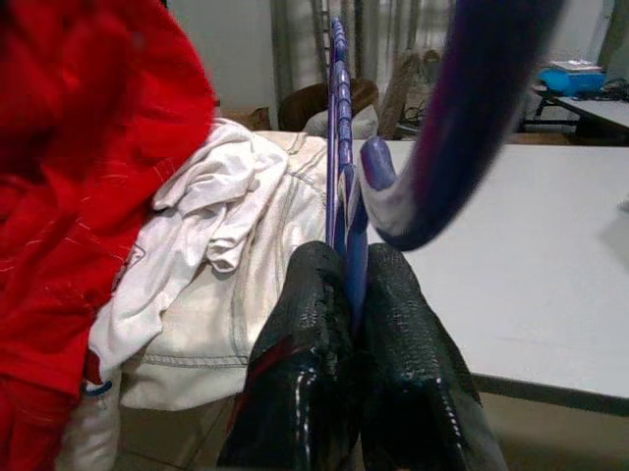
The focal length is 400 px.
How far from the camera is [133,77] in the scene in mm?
406

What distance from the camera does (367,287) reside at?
7.4 cm

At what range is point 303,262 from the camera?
7.9cm

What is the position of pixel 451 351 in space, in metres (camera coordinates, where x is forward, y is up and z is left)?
(0.062, -0.019, -0.022)

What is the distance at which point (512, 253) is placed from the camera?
0.429 meters

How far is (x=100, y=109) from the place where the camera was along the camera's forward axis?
38.9 centimetres

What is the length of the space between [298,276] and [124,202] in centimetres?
33.1

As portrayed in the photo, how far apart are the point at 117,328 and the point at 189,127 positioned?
214mm

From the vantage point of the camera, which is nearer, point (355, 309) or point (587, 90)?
point (355, 309)

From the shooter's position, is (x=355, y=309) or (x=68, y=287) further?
(x=68, y=287)

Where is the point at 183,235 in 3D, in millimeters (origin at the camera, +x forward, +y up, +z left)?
(369, -4, 119)

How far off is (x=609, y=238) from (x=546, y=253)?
3.58 inches

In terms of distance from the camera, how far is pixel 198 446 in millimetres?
964

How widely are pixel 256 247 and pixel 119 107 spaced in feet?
0.676

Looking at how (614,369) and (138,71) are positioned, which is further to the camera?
(138,71)

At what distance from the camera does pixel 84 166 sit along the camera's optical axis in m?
0.377

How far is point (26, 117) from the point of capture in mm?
346
